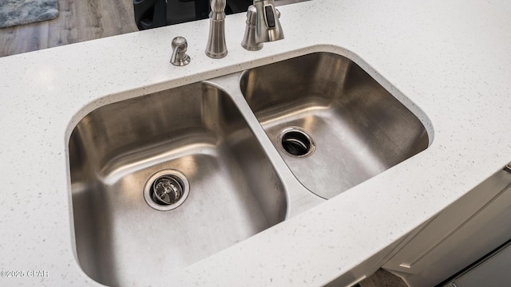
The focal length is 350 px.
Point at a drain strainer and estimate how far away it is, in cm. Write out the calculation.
Position in the image: (166, 190)
Edge pixels: (144, 198), (188, 181)
Size in the image = √((188 - 144)² + (198 - 181)²) = 47 px
Real size ≈ 10.2 cm
Depth = focal length · real size / size in the image = 350 · 10.2 / 47 = 76.0 cm
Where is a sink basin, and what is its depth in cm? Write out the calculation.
Position in the image: (331, 121)
Edge pixels: (240, 78), (409, 156)
Size in the image = √((409 - 240)² + (156 - 78)²) = 186 px
Real size ≈ 44.5 cm
Depth = focal length · real size / size in the image = 350 · 44.5 / 186 = 83.7 cm
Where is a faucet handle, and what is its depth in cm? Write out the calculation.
Position in the image: (251, 31)
Edge pixels: (251, 5), (251, 50)
Size in the image = 50 - 5 = 45 px
Real size ≈ 9.8 cm
Depth = focal length · real size / size in the image = 350 · 9.8 / 45 = 76.2 cm
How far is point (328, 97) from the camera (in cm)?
91.1
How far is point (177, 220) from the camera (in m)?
0.720
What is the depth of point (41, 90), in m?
0.658
